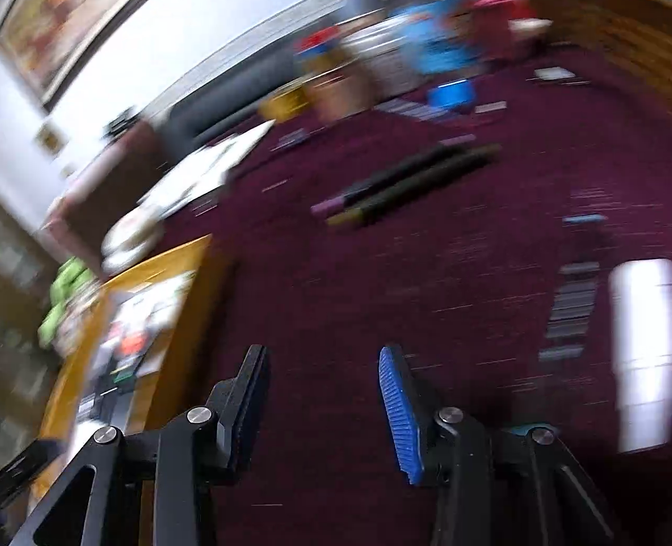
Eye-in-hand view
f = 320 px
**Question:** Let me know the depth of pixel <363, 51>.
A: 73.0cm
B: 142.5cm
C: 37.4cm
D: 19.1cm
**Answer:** C: 37.4cm

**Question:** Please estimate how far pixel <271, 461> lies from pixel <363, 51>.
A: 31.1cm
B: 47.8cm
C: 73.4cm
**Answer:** B: 47.8cm

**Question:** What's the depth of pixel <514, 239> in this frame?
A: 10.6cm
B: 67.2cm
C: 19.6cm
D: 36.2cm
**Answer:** C: 19.6cm

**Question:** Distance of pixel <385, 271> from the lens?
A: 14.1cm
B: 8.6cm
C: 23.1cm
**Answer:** C: 23.1cm

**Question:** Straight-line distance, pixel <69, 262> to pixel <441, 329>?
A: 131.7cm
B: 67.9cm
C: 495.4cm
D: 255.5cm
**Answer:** D: 255.5cm

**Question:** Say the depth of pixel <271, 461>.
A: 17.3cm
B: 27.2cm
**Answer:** A: 17.3cm

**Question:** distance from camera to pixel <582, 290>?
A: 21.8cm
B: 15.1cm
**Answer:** B: 15.1cm

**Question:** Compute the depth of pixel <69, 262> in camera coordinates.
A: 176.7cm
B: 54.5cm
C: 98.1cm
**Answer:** A: 176.7cm

